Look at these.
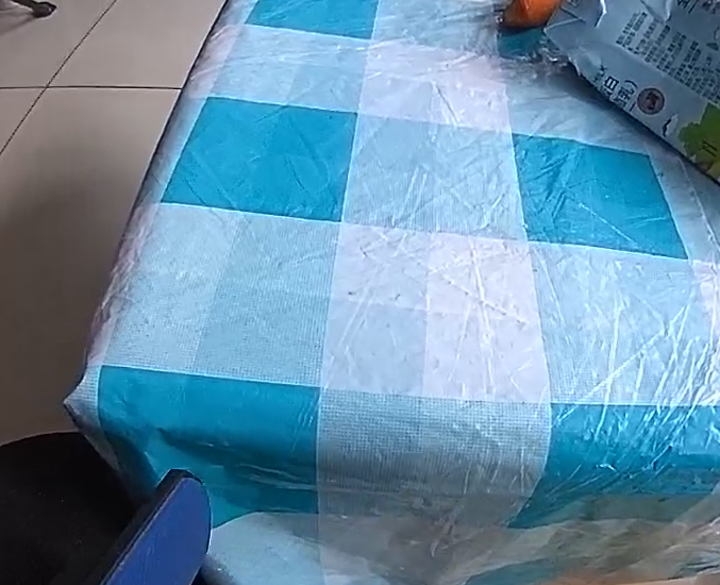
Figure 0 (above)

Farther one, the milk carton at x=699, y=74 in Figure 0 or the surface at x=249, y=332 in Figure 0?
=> The milk carton at x=699, y=74 in Figure 0.
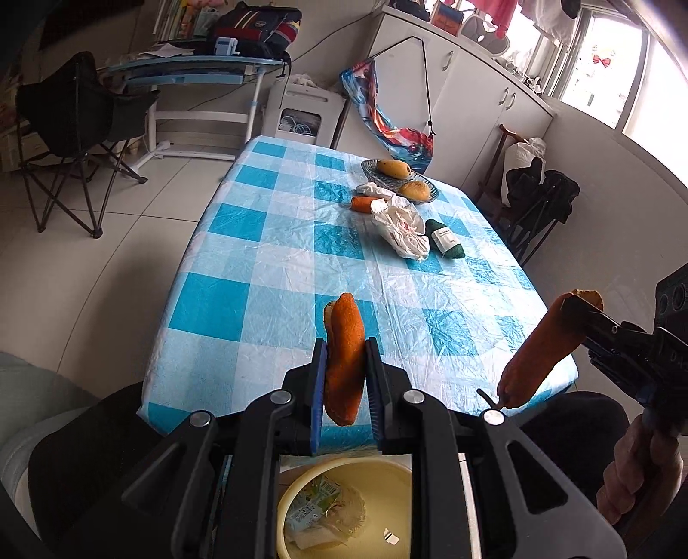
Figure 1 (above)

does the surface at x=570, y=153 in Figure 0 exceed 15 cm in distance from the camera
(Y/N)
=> Y.
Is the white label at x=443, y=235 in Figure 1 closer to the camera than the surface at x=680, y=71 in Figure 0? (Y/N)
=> N.
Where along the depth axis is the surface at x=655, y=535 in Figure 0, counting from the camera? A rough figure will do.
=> 19 cm.
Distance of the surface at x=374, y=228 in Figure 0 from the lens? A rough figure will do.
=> 19 cm.
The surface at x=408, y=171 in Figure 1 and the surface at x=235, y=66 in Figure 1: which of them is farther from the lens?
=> The surface at x=235, y=66 in Figure 1.
